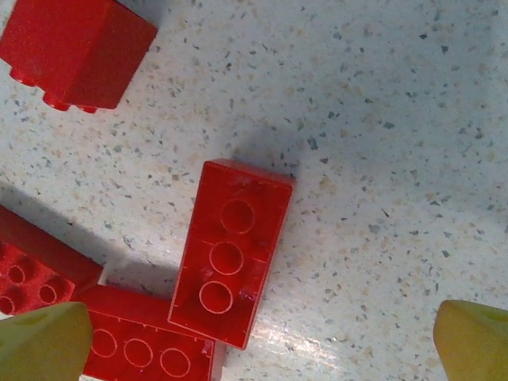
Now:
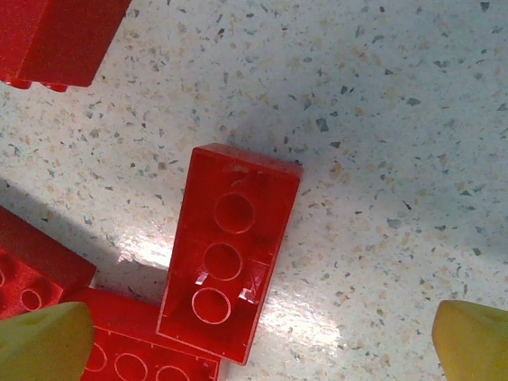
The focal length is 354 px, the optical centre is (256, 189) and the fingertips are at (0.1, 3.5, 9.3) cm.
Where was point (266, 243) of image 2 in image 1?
[264, 243]
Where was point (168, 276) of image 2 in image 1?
[179, 271]
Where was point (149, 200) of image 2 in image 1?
[163, 207]
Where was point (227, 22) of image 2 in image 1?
[233, 57]
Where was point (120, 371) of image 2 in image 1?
[128, 356]
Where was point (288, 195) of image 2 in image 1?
[283, 202]
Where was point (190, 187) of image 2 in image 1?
[201, 194]
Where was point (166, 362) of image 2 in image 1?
[169, 345]
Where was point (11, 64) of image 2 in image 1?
[56, 91]
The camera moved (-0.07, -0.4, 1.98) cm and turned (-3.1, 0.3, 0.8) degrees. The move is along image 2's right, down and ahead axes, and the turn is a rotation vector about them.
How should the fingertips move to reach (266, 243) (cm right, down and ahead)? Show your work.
In image 1: (264, 243)
Lens distortion: small
With the camera's turn undone = (264, 243) rotated by (3.1, -0.3, -0.8) degrees = (263, 223)
Disparity in y = 223 - 243 = -20 px
Pixels from centre = 223 - 189 = 34 px
Depth = (focal length * move down - pixels from centre * move ahead) / disparity = (354 * (-0.4) - 34 * 1.98) / (-20) = (-141.6 - 67.32) / (-20) = -208.92 / (-20) = 10.4 cm
Right of the camera = (x - centre x) * depth / focal length = (266 - 256) * 10.4 / 354 = 0.3 cm
Down from the camera = (y - centre y) * depth / focal length = (243 - 189) * 10.4 / 354 = 1.6 cm
Offset = (right, down, depth) - fingertips = (0.3, 1.6, 10.4) - (0.1, 3.5, 9.3) = (0.2, -1.9, 1.1) cm
Would closing now pinch that exact spot? no
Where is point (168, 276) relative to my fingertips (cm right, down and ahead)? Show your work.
In image 1: (179, 271)
Lens distortion: small
With the camera's turn undone = (179, 271) rotated by (3.1, -0.3, -0.8) degrees = (179, 252)
Disparity in y = 252 - 276 = -24 px
Pixels from centre = 252 - 189 = 63 px
Depth = (focal length * move down - pixels from centre * move ahead) / disparity = (354 * (-0.4) - 63 * 1.98) / (-24) = (-141.6 - 124.74) / (-24) = -266.34 / (-24) = 11.1 cm
Right of the camera = (x - centre x) * depth / focal length = (168 - 256) * 11.1 / 354 = -2.8 cm
Down from the camera = (y - centre y) * depth / focal length = (276 - 189) * 11.1 / 354 = 2.7 cm
Offset = (right, down, depth) - fingertips = (-2.8, 2.7, 11.1) - (0.1, 3.5, 9.3) = (-2.9, -0.8, 1.8) cm
Would closing now pinch that exact spot? no
